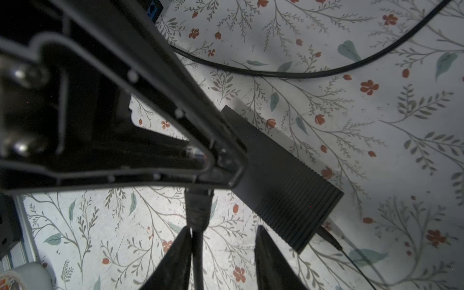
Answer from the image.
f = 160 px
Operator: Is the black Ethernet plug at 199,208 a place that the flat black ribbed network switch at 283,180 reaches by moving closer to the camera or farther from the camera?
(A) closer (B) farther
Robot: A
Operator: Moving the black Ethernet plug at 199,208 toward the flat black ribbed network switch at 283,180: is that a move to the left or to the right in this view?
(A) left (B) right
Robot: B
